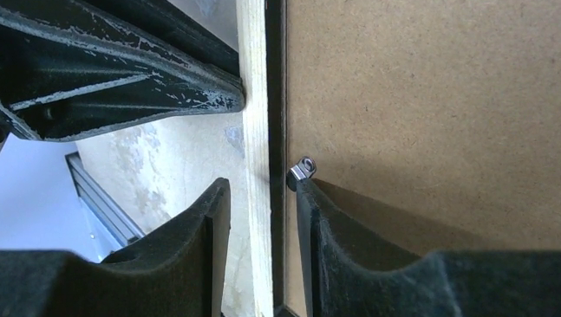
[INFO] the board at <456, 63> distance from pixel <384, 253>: 0.05 m.
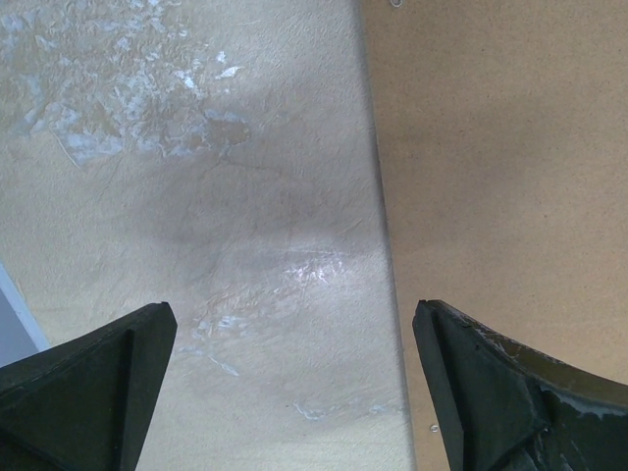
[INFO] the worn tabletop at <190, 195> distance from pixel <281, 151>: 0.04 m.
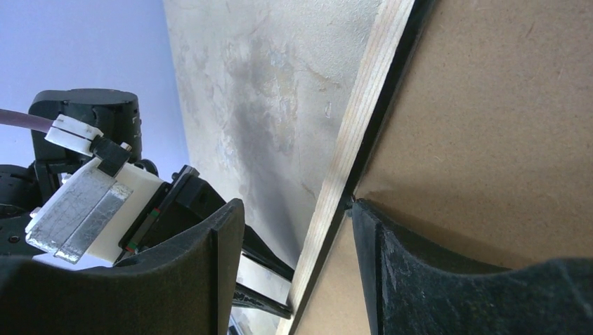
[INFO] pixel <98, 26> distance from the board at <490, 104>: 0.56 m.
